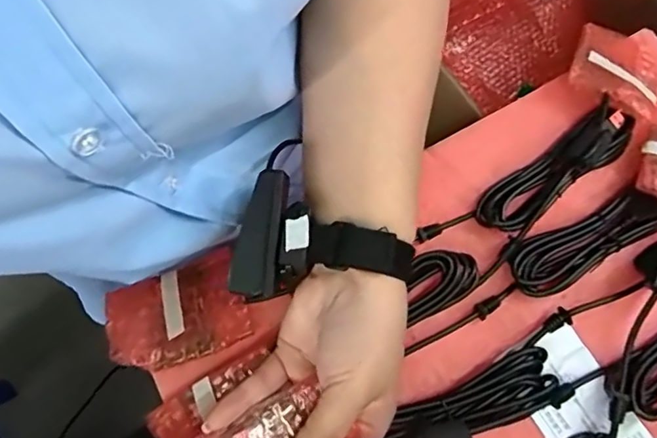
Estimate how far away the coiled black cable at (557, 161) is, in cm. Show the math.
Edge pixels: (484, 226), (626, 116)
Real size ≈ 13.3 cm
Size in pixels = √((626 − 484)² + (226 − 116)²) = 180 px
Focal length ≈ 520 px
Distance = focal length × real size / size in pixels = 520 × 13.3 / 180 = 38.4 cm
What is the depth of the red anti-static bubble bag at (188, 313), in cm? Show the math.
Edge pixels: (109, 357), (242, 301)
Real size ≈ 10.4 cm
Size in pixels = √((242 − 109)² + (357 − 301)²) = 144 px
Distance = focal length × real size / size in pixels = 520 × 10.4 / 144 = 37.6 cm
